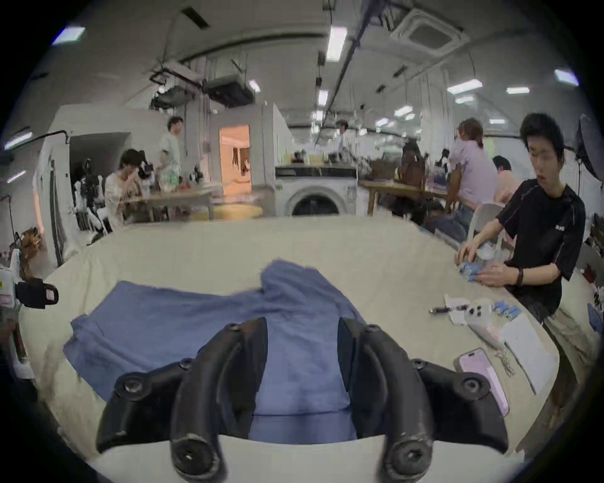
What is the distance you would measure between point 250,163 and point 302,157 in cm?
177.3

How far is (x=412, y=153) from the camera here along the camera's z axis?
42.83 inches

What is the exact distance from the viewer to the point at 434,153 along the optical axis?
441.4cm

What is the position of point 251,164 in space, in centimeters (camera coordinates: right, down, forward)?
(-173.8, -265.3, 562.2)

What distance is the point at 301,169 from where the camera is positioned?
1.156 metres

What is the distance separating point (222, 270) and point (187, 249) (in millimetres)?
256

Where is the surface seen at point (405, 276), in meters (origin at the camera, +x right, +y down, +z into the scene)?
(0.288, 0.097, 0.437)

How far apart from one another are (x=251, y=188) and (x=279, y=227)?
5.748m

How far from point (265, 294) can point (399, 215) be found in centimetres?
196.9

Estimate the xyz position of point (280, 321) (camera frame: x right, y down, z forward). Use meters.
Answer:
(-0.038, 0.144, 0.302)

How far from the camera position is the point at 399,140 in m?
6.527

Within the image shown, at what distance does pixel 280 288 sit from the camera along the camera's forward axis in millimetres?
354

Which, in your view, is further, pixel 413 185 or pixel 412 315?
pixel 413 185

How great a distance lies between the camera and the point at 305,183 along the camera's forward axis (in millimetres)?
1190

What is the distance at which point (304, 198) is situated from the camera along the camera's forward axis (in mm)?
1245

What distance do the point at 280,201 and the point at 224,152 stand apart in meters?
5.884

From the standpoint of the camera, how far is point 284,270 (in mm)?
412

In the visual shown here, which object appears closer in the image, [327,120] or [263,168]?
[263,168]

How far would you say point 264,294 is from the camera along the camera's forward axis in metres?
0.350

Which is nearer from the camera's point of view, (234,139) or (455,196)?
(455,196)

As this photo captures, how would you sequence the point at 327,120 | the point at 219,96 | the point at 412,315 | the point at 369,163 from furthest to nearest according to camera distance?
1. the point at 327,120
2. the point at 219,96
3. the point at 369,163
4. the point at 412,315

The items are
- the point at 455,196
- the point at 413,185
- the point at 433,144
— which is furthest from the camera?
the point at 433,144

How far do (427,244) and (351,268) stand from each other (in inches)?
16.23
